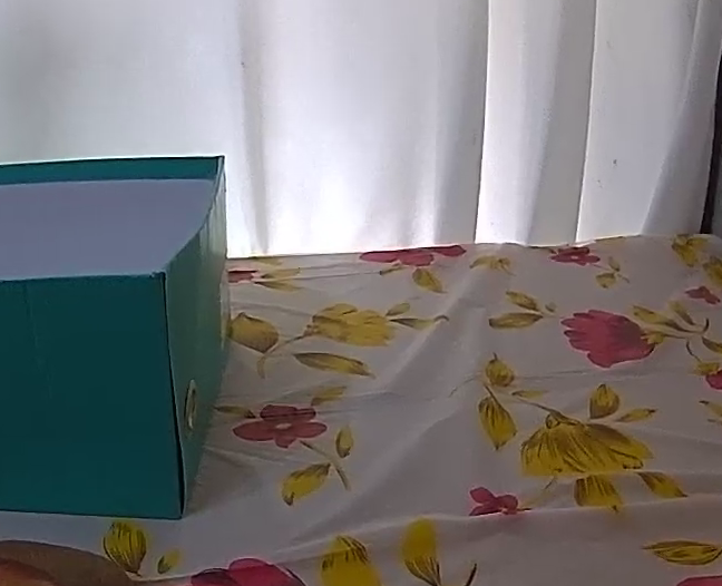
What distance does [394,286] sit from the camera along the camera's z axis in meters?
0.560

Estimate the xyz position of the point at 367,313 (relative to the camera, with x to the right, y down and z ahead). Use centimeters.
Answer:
(0.4, 1.3, 52.0)

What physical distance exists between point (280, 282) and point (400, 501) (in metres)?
0.262

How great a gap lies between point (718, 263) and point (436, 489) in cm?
37.9

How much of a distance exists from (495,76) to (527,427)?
312mm

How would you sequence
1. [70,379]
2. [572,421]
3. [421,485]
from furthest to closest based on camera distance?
[572,421] → [421,485] → [70,379]

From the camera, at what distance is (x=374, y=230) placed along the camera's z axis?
646 millimetres

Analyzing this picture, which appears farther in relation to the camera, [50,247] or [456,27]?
[456,27]

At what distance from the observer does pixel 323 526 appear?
1.064 feet

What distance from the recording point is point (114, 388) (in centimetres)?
30.5

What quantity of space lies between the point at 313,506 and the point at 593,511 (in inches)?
4.71

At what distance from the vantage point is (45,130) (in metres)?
0.571

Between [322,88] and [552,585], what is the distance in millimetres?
411

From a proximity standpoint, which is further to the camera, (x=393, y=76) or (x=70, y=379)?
(x=393, y=76)

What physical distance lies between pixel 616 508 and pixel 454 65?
14.60 inches

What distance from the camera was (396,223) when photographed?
0.647m

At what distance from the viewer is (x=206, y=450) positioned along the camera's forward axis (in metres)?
0.377

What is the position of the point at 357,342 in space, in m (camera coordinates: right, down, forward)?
(-0.002, 0.028, 0.481)

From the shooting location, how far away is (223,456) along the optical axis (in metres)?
0.374

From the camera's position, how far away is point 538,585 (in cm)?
29.3

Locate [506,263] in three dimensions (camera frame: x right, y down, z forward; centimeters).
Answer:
(10.6, -2.3, 60.1)

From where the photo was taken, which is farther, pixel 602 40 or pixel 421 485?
pixel 602 40

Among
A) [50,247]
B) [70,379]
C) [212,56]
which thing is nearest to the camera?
[70,379]
